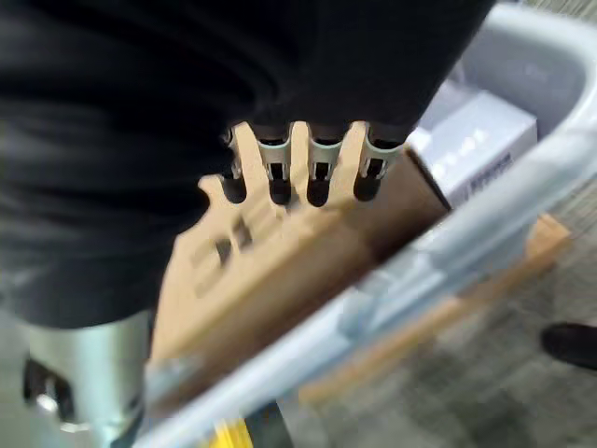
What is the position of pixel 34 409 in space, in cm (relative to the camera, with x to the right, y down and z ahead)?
(-12.3, 8.3, 14.2)

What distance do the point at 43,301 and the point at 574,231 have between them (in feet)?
2.19

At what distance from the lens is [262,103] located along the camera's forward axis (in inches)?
2.72

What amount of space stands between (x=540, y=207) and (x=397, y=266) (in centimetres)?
8.1

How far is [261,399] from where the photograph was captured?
228 millimetres

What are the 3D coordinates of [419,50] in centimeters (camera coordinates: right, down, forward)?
(3.1, -4.3, 6.7)

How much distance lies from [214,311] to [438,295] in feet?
0.53

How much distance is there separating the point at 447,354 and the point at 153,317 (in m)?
0.60

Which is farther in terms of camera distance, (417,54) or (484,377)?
(484,377)

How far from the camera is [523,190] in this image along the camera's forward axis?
15.8 centimetres

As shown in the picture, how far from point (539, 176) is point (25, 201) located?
214mm

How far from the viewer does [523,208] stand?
0.16m

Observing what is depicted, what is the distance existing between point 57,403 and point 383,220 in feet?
0.70

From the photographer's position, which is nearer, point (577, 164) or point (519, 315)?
point (577, 164)

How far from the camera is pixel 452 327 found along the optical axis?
0.57 m

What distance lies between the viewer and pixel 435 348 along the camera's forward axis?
58.3cm

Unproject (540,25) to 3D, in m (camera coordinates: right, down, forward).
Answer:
(0.173, -0.144, 0.192)

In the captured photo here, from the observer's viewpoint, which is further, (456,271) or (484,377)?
(484,377)

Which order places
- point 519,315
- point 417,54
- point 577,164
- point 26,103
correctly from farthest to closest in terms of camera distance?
point 519,315, point 577,164, point 417,54, point 26,103

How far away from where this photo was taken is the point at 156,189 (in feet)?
0.21

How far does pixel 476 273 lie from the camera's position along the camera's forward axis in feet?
0.64

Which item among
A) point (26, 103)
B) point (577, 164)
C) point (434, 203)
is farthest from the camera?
point (434, 203)

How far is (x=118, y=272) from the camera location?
0.09 metres
